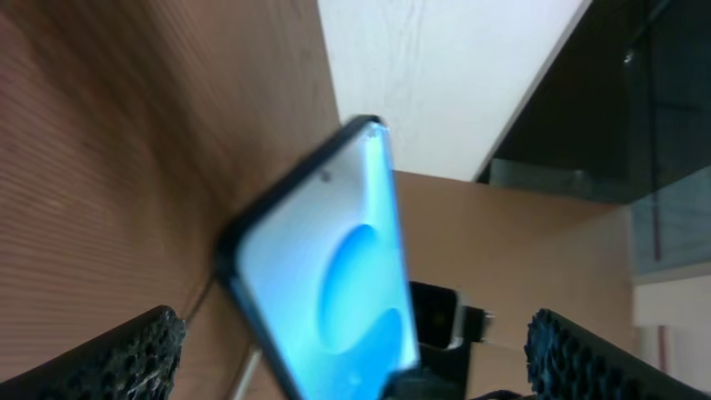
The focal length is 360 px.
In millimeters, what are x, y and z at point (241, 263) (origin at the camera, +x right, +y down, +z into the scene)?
(-26, 14, 80)

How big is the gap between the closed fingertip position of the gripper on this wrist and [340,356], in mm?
33

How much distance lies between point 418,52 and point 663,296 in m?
2.280

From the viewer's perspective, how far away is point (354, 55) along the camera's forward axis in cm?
63.1

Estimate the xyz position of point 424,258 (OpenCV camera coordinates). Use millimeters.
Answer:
(177, 153, 963)

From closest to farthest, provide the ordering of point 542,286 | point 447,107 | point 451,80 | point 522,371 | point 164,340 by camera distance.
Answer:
point 164,340 → point 451,80 → point 447,107 → point 522,371 → point 542,286

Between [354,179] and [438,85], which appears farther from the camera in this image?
[438,85]

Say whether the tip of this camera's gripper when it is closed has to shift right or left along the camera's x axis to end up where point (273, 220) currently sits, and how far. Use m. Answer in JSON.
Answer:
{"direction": "left", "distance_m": 0.019}

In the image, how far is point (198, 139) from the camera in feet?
1.032

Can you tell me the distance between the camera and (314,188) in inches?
3.89

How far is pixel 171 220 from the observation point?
0.301 meters

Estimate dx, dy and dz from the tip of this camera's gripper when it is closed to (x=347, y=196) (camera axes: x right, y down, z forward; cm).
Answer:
(-0.3, -3.5, 1.8)

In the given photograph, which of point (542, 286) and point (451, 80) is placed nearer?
point (451, 80)

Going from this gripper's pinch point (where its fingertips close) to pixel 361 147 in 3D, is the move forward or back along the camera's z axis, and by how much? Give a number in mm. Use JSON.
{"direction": "forward", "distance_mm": 20}

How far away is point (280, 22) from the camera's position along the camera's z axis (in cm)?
43.6

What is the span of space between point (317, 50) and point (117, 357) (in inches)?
23.74

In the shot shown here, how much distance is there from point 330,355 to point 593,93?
4.099ft

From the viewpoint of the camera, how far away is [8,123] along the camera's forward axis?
0.534 feet

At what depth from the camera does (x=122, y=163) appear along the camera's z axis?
0.770 ft

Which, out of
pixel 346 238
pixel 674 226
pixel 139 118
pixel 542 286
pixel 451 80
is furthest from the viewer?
pixel 674 226

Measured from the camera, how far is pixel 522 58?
0.556 m

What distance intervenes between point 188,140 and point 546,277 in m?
0.910

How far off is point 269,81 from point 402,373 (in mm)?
376

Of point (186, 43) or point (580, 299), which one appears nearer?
point (186, 43)

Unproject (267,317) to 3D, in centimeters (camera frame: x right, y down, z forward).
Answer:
(-2.3, 2.9, 9.0)

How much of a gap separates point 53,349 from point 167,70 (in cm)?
19.2

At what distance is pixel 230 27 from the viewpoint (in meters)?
0.328
